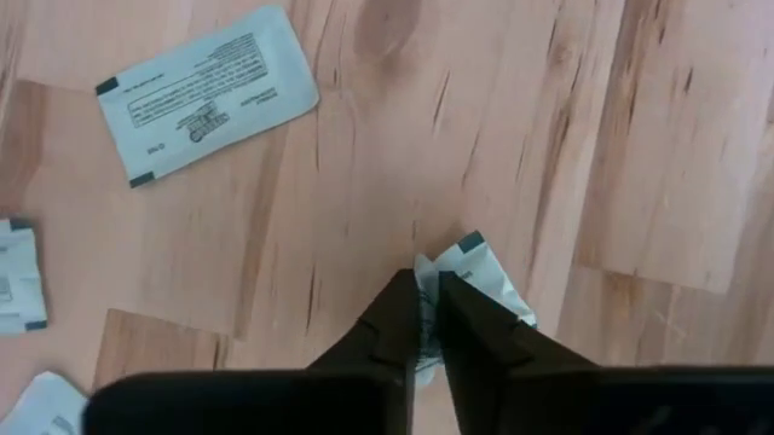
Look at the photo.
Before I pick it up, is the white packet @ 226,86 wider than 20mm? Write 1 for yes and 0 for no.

1

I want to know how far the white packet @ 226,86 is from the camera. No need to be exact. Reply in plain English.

The range from the camera to the white packet @ 226,86 is 11cm.

